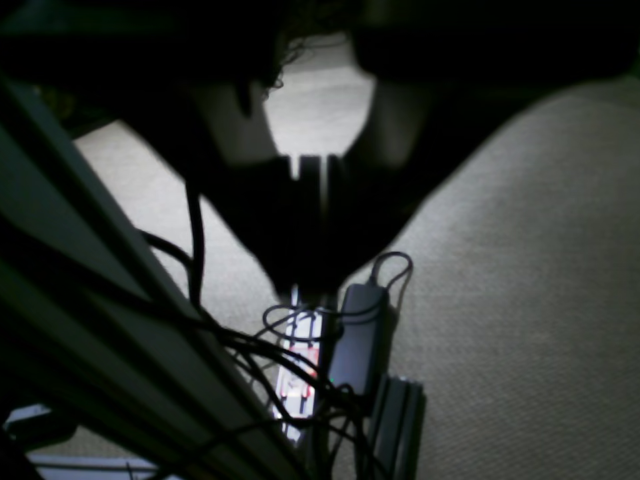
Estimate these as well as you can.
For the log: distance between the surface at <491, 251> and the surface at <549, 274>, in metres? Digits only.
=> 0.100
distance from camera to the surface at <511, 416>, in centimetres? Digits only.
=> 52.3
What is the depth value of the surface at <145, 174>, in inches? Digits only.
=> 45.0
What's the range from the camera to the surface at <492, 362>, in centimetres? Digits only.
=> 57.8
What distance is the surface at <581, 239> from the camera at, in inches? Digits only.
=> 28.2
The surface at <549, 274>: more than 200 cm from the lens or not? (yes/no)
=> No.
